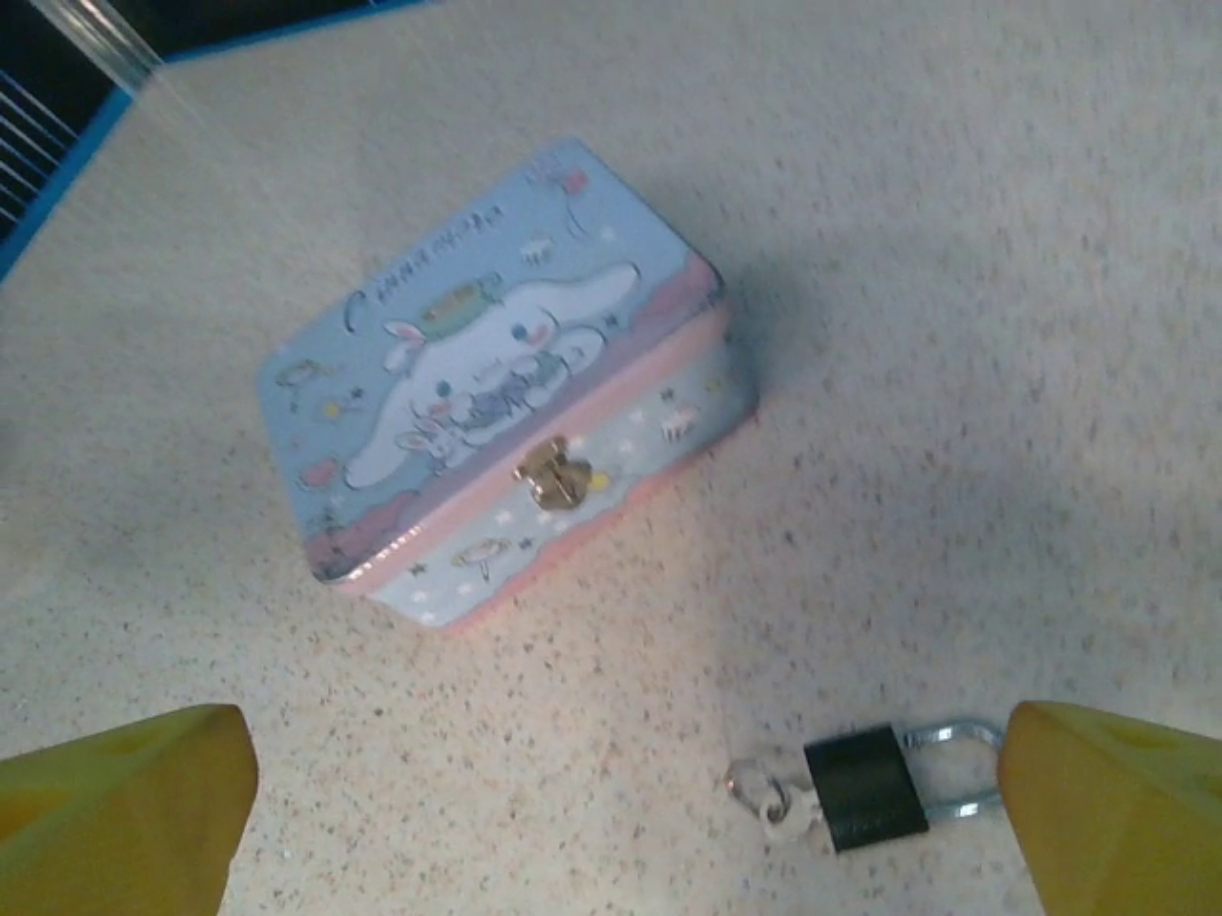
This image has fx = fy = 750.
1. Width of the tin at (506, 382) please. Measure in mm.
172 mm
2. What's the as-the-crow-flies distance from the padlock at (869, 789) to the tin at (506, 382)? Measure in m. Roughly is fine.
0.17 m
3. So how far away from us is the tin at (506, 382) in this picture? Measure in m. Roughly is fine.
0.26 m
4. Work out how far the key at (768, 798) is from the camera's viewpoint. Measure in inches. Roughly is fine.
9 in
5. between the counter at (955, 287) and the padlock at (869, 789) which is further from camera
The counter
